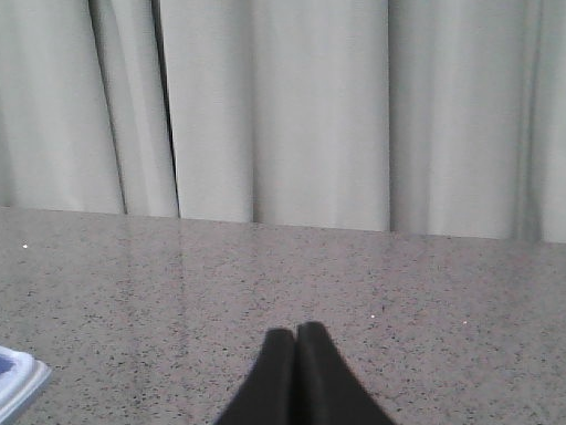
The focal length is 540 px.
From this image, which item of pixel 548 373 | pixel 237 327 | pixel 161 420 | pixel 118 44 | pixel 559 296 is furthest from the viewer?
pixel 118 44

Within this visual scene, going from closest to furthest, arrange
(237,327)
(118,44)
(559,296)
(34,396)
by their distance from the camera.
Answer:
(34,396) → (237,327) → (559,296) → (118,44)

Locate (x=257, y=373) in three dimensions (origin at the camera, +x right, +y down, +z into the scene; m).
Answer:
(-0.004, 0.027, 0.092)

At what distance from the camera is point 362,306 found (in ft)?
1.505

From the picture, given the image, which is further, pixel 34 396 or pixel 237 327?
pixel 237 327

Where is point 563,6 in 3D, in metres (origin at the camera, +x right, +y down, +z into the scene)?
(0.273, -0.201, 0.528)

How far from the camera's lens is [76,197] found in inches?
28.07

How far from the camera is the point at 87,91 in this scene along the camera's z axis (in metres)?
0.663

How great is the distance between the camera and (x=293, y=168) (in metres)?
0.650

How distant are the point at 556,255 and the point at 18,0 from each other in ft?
2.200

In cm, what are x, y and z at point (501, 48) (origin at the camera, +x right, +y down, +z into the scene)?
(22.0, -16.5, 54.5)

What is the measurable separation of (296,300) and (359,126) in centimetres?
22.7

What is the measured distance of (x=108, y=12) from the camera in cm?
63.9

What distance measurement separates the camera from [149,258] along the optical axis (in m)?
0.561

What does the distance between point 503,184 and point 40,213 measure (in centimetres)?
56.6

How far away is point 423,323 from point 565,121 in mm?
284

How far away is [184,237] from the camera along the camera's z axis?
0.618 meters

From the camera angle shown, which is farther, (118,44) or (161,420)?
(118,44)

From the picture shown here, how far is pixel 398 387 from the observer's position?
353mm

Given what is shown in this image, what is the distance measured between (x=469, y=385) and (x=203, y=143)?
408 millimetres

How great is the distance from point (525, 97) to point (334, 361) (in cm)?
55.5

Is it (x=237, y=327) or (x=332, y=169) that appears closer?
(x=237, y=327)

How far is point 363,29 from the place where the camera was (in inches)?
22.30
